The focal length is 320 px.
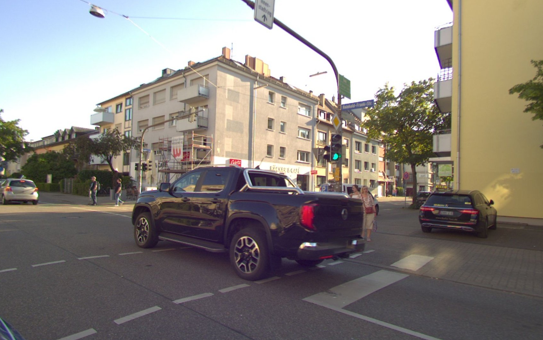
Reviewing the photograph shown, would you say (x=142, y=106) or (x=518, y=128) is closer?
(x=518, y=128)

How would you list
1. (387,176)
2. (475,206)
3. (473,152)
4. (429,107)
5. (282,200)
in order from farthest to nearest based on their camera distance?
(387,176)
(429,107)
(473,152)
(475,206)
(282,200)

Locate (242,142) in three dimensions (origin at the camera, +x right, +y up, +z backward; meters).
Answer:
(-2.83, 2.56, -30.91)

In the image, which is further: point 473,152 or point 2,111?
point 2,111

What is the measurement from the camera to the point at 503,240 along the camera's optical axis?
31.1 ft

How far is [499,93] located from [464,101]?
1.40 m

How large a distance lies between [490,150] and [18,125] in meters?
51.2

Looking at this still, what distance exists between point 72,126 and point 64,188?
86.2 feet

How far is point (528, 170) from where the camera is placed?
47.0ft

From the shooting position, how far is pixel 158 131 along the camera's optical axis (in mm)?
34372

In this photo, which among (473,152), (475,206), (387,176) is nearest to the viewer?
(475,206)

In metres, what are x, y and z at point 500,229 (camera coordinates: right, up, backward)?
(8.43, -2.13, -12.00)

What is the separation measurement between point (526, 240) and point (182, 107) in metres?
28.7

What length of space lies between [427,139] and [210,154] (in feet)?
58.7

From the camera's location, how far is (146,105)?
36.9 m

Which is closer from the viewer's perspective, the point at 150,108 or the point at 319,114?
the point at 150,108

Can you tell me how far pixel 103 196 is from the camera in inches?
1150

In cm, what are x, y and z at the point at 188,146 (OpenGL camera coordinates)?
(-699, 196, -2664)

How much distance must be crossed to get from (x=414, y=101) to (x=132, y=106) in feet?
103

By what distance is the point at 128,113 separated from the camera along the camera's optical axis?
40726 mm

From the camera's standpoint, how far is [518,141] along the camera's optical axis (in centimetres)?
1464

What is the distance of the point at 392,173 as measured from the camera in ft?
228

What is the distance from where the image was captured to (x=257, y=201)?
15.9ft
